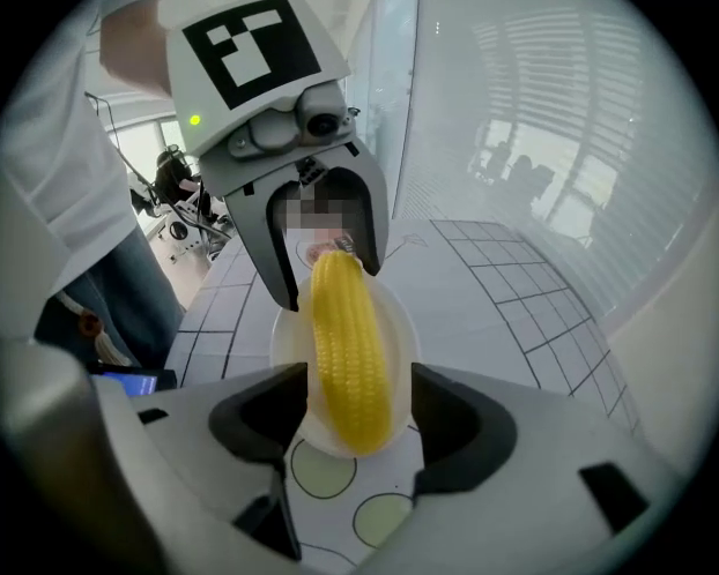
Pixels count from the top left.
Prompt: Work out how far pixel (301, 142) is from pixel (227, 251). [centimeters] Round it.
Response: 24

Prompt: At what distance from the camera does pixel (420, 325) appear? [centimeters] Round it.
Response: 17

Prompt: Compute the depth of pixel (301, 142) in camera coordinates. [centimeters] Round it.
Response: 8

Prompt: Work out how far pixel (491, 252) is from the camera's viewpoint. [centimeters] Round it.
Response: 25

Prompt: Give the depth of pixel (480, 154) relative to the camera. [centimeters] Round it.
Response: 36

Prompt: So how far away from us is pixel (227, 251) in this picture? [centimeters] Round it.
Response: 24

